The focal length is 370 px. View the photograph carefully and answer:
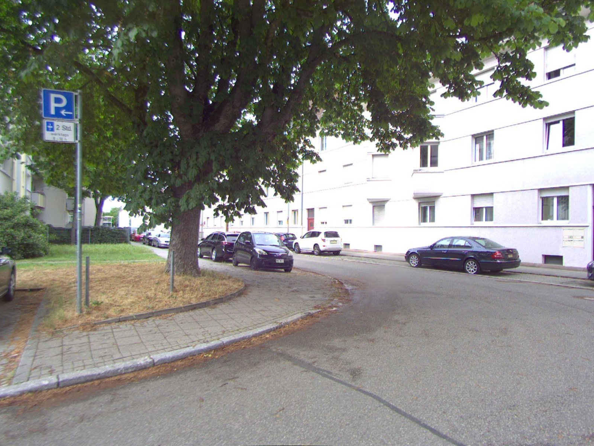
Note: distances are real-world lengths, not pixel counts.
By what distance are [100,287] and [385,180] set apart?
2008 centimetres

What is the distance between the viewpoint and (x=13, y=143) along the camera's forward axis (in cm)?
793

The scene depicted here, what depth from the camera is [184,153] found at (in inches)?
326

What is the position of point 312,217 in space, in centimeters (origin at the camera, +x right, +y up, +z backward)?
(131, 44, -3168)

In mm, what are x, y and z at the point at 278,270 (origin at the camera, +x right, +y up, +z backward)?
(-638, -1562, -12527)

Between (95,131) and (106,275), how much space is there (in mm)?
4848

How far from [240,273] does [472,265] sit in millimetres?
9398

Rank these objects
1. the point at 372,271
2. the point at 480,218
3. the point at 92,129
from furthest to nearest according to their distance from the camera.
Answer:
the point at 480,218
the point at 372,271
the point at 92,129

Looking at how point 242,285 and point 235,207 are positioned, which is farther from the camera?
point 235,207

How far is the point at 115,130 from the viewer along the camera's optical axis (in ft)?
33.0

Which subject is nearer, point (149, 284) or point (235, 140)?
point (149, 284)

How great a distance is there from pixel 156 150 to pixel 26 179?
32.6 meters

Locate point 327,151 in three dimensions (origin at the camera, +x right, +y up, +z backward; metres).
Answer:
(2.51, 5.61, -30.00)

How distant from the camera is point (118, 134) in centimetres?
1176

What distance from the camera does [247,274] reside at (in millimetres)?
10833

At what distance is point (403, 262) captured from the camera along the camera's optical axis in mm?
17634

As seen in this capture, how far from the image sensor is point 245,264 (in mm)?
14980

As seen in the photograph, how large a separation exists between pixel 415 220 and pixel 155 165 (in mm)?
17507

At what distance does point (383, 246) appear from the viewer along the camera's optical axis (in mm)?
24422

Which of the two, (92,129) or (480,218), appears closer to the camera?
(92,129)

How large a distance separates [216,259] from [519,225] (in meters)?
14.0

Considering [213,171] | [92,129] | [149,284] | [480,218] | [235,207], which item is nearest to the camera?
[149,284]

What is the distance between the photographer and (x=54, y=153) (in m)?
9.10
